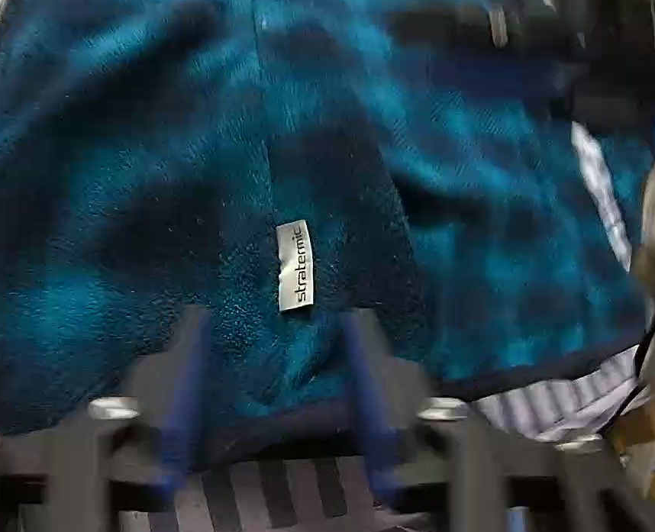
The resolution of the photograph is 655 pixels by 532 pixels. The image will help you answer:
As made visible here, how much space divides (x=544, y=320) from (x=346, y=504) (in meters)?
0.160

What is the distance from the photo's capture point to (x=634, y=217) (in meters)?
0.393

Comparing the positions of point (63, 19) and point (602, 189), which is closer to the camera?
point (63, 19)

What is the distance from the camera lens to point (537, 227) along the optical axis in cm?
28.4

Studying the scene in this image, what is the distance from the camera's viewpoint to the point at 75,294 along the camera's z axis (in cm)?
14.2

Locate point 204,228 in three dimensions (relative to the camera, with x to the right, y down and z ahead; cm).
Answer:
(-4.6, -1.4, 17.0)

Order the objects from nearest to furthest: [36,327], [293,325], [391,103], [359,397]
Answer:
1. [359,397]
2. [36,327]
3. [293,325]
4. [391,103]

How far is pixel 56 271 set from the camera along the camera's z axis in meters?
0.141

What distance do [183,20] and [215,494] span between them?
199 mm

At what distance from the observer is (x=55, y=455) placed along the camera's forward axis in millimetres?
63

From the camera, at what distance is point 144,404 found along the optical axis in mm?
79

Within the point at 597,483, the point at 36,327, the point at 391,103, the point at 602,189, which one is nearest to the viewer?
the point at 597,483

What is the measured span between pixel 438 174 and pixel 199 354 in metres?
0.198

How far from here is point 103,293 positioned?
0.481 ft

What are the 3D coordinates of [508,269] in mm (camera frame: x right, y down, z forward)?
(104, 4, 258)

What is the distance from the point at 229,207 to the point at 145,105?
5.5 cm

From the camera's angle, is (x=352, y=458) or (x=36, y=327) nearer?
(x=36, y=327)

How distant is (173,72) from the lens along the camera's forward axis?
18.1cm

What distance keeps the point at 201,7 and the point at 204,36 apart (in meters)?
0.017

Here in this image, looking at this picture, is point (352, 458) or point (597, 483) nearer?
point (597, 483)

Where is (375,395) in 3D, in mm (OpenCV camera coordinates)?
(10, 25, 89)

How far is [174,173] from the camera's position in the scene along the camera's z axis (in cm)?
16.8

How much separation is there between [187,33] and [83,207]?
0.314 feet
